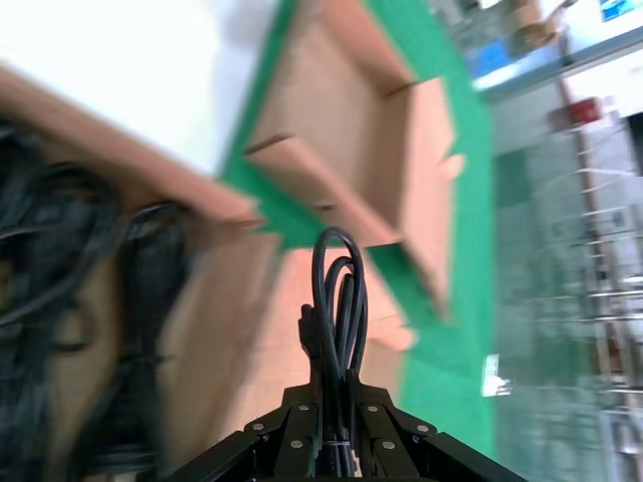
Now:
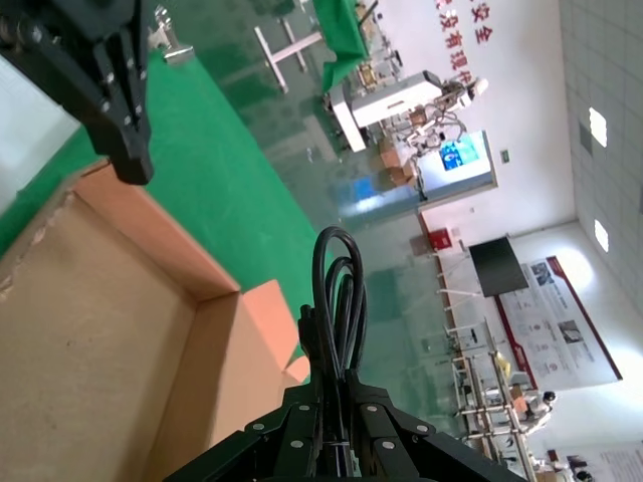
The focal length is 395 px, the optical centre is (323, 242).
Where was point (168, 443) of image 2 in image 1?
[378, 178]
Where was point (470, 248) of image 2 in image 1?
[629, 118]
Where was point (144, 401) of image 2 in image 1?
[359, 153]
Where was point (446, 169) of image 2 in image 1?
[604, 20]
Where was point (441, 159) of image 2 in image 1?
[599, 6]
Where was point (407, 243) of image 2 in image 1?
[543, 118]
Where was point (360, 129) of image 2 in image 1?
out of view
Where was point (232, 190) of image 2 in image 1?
[393, 19]
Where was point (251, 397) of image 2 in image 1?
[425, 167]
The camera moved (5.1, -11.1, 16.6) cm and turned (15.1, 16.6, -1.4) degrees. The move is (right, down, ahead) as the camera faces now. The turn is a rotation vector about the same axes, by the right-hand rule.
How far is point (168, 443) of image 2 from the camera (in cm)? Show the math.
In image 1: (378, 178)
Lens distortion: small
With the camera's turn undone = (378, 178) rotated by (-15.1, -16.6, 1.4) degrees = (262, 283)
Parallax in y = 283 - 443 = -160 px
Pixels from centre = 283 - 242 = 41 px
Depth = (focal length · move down - pixels from centre · move ahead) / parallax = (395 · (-11.1) - 41 · 16.6) / (-160) = (-4384.5 - 680.6) / (-160) = -5065.1 / (-160) = 31.7 cm
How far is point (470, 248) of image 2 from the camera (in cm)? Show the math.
In image 1: (629, 118)
Lens distortion: small
With the camera's turn undone = (629, 118) rotated by (-15.1, -16.6, 1.4) degrees = (469, 241)
Parallax in y = 241 - 248 = -7 px, too small to triangulate
Estimated depth ≈ 618.7 cm
